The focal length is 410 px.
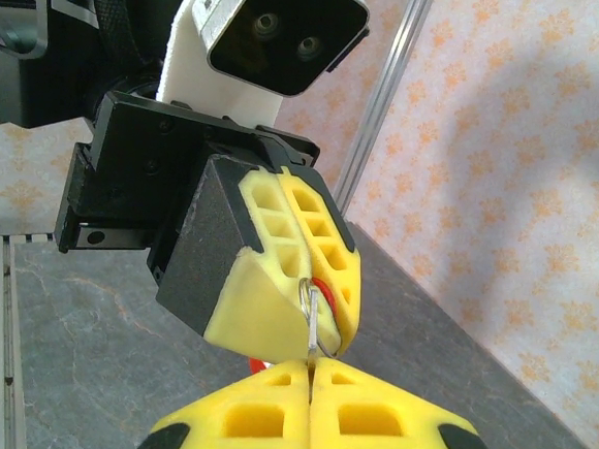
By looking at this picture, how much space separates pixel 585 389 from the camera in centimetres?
61.8

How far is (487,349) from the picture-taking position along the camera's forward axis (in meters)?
0.75

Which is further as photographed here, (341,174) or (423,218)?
(341,174)

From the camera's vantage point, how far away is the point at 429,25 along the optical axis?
83.8 cm

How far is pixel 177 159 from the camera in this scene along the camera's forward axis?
5.59 inches

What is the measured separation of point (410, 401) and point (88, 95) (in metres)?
0.22

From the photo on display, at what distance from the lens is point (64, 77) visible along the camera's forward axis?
210 millimetres

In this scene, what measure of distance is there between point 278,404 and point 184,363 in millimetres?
511

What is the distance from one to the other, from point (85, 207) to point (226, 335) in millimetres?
66

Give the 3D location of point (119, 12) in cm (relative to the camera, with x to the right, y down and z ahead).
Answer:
(-7.8, -9.2, 17.8)

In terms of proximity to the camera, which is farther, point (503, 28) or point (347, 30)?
point (503, 28)

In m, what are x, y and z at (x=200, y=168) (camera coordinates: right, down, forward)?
(-0.034, -0.019, 0.142)

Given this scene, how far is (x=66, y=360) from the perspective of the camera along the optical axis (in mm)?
493

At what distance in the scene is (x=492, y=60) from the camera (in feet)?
2.40

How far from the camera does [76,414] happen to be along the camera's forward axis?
444mm

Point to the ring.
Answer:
[306,297]

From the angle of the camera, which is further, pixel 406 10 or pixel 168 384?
pixel 406 10

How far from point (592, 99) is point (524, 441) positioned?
53.0 cm
